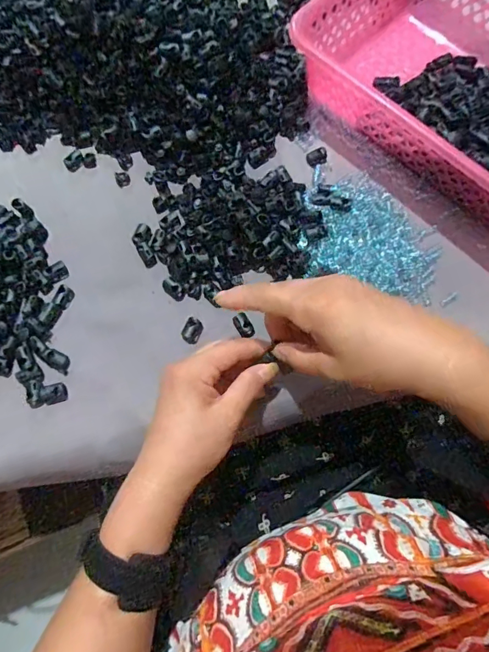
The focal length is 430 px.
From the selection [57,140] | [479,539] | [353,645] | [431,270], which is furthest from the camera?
[57,140]

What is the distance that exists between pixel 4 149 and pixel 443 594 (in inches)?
20.76

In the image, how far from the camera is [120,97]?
0.43 m

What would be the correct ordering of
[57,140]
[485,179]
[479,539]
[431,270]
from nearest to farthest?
[479,539] < [485,179] < [431,270] < [57,140]

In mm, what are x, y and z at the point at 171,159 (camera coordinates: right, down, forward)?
(-73, -167, 433)

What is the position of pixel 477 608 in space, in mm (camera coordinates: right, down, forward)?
(108, 131, 200)

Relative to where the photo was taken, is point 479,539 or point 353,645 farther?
point 479,539

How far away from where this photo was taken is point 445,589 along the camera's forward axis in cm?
21.1

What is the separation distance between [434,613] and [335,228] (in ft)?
0.99

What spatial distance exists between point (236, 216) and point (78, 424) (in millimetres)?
230

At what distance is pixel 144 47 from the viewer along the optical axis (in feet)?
1.35

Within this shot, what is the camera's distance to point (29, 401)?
0.37 metres

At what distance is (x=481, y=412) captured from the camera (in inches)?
10.47

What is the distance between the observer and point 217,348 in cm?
32.8

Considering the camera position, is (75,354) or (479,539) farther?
(75,354)

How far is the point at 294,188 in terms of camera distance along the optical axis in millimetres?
422

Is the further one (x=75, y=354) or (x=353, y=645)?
(x=75, y=354)

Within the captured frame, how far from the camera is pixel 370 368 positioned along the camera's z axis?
10.79 inches

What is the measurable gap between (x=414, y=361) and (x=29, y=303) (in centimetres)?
32.6

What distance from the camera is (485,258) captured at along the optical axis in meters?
0.42

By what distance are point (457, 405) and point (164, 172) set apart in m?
0.34

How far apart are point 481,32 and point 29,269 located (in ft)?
1.74

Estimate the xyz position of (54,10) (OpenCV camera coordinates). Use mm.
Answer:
(-184, -305, 418)
